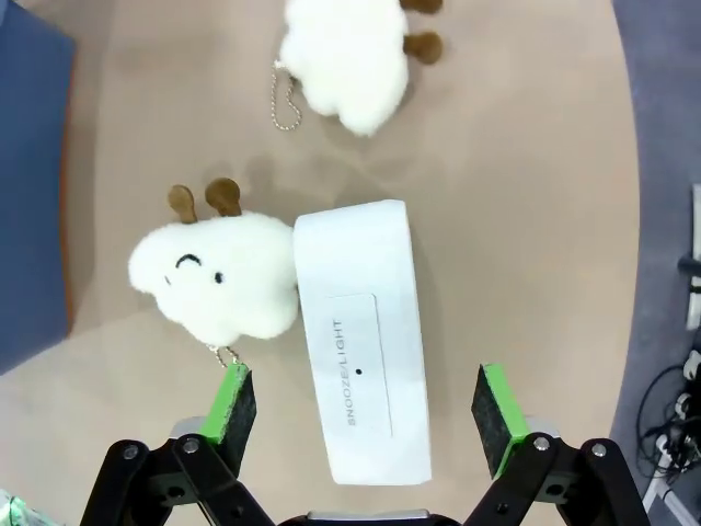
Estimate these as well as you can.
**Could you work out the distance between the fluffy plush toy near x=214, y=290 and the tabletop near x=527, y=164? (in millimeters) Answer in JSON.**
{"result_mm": 184}

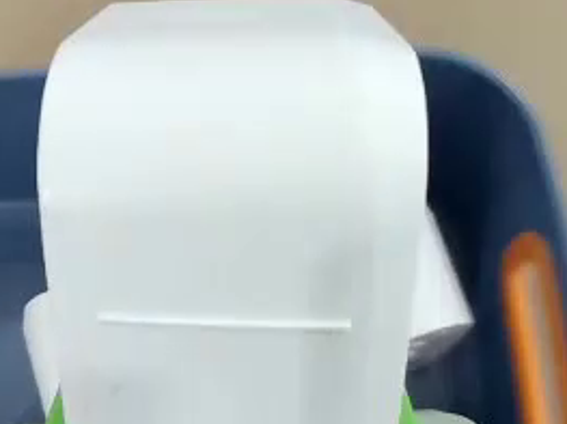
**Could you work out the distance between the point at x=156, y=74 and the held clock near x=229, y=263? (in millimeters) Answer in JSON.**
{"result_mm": 24}

